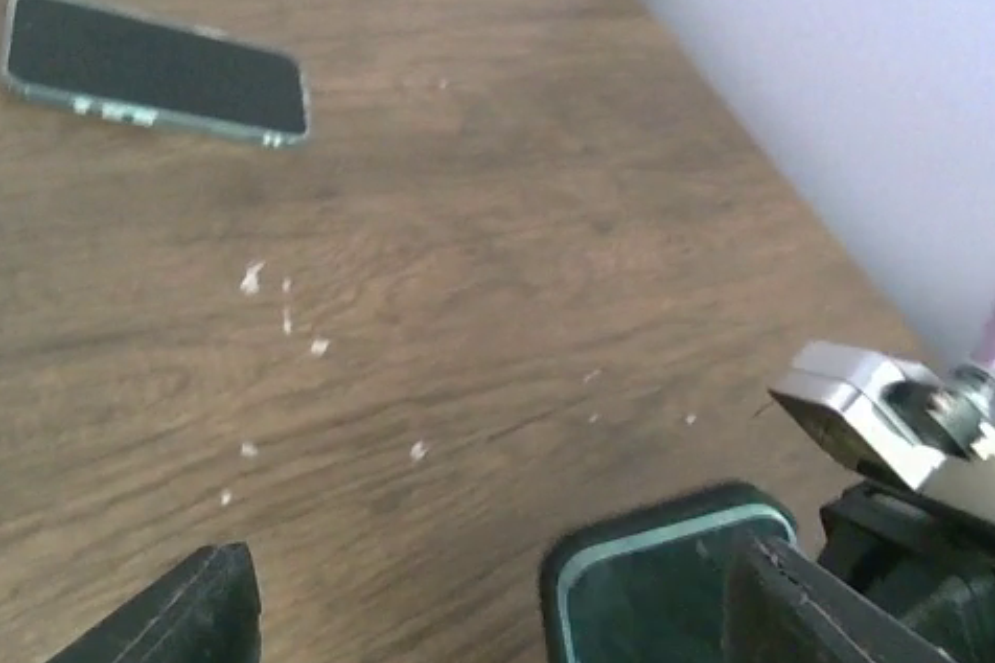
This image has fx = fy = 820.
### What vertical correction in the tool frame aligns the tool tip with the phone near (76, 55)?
0.3 in up

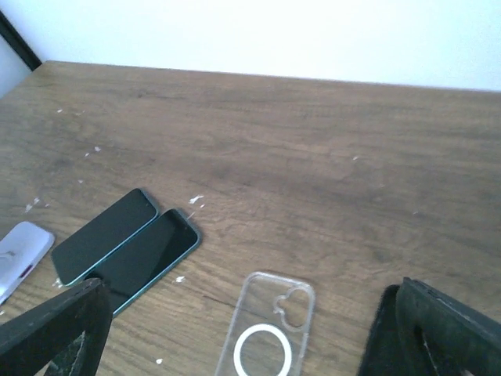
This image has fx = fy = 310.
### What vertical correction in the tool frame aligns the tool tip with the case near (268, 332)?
7.5 in down

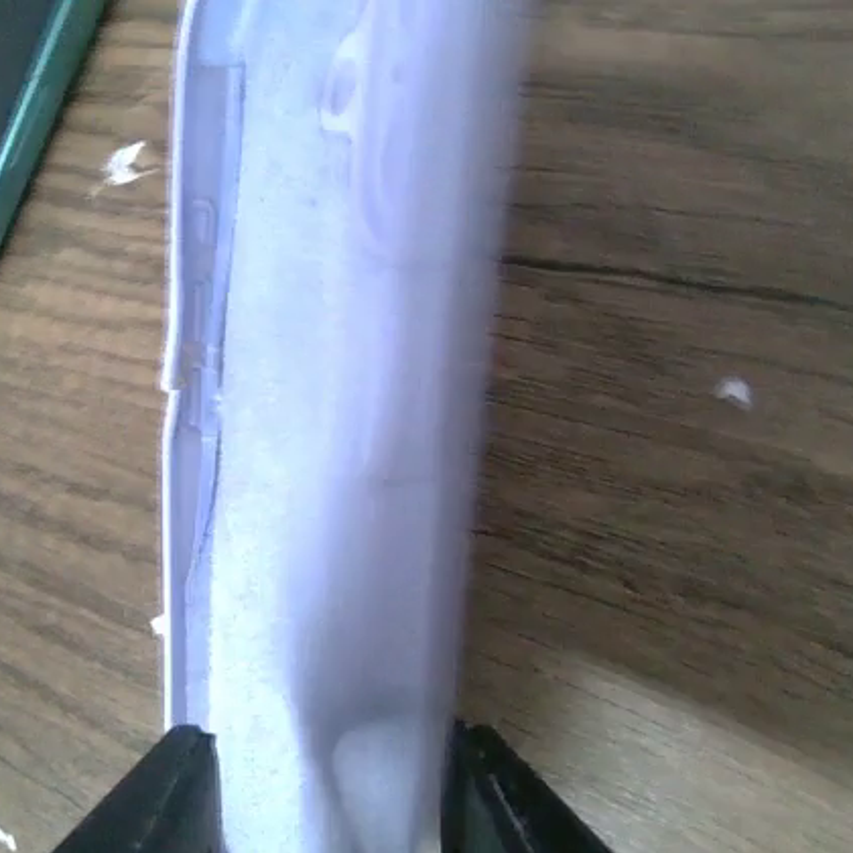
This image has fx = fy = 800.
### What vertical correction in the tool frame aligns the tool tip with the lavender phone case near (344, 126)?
2.8 in up

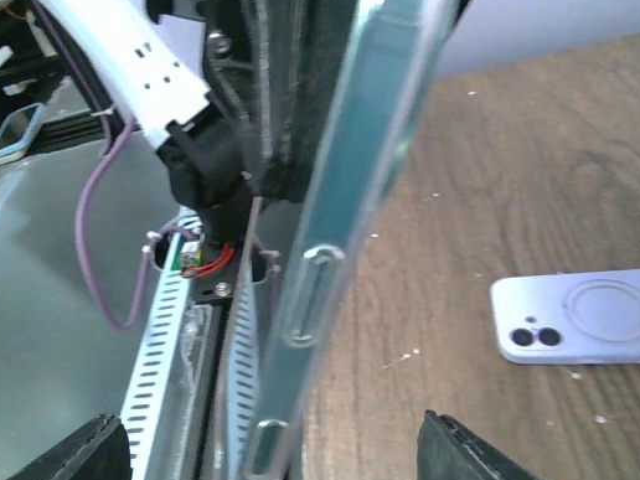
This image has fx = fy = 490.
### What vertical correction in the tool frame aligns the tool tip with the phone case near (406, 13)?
3.0 in up

